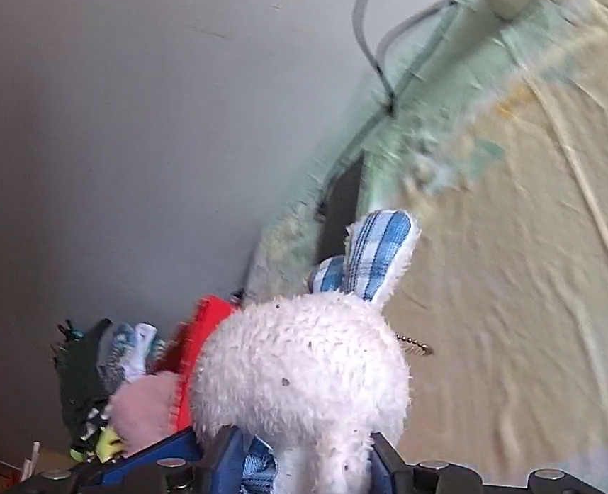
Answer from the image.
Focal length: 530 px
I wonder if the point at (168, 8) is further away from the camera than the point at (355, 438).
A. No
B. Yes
B
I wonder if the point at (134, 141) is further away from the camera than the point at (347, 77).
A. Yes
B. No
A
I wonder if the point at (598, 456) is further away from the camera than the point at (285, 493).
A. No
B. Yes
B
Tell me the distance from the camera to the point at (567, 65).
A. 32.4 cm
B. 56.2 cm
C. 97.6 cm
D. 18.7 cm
A
